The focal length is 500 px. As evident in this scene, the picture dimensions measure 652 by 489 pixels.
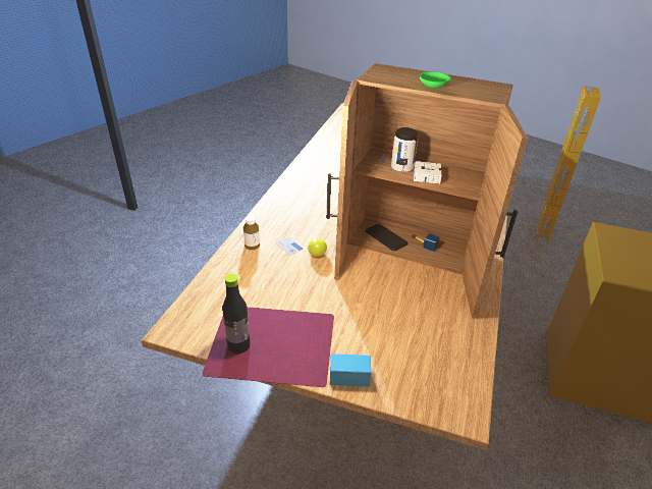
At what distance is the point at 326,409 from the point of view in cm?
192.4

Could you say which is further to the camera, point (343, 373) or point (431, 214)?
point (431, 214)

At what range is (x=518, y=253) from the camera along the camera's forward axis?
2747 mm

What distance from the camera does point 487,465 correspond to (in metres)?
1.759

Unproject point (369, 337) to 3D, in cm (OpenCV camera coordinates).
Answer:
(11.6, 25.0, 134.9)

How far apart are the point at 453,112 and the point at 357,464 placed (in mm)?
1212

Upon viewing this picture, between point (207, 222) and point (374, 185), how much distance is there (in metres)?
1.468

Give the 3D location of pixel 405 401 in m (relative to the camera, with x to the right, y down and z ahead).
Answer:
(0.189, 0.372, 1.189)

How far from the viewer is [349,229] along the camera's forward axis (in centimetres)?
165.2

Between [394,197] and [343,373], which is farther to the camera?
[394,197]

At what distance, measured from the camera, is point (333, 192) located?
1951 millimetres

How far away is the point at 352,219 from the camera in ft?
5.429

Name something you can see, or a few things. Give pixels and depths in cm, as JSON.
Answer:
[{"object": "phone", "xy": [386, 236], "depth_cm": 169.1}, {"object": "jar", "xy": [404, 150], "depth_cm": 146.0}, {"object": "bottle", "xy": [235, 317], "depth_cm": 121.3}, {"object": "box", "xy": [427, 172], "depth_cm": 145.7}]

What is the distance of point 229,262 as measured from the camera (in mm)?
1589

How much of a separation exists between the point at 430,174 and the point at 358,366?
0.594 metres

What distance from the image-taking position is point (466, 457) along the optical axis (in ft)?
5.833

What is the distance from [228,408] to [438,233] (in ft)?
3.354
